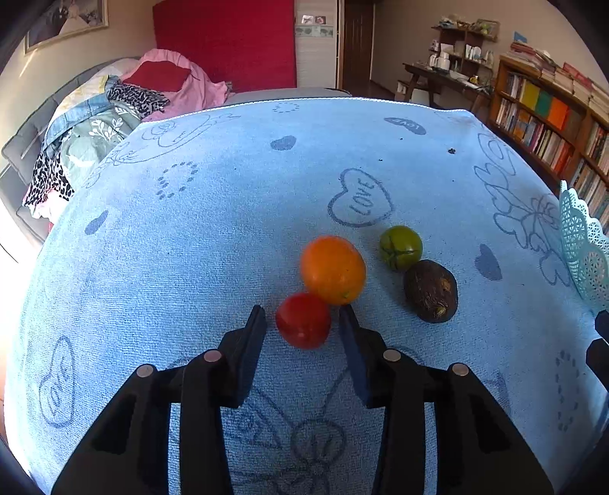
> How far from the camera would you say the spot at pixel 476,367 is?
4.0 inches
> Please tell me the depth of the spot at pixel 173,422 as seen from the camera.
3.3 inches
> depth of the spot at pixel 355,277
4.7 inches
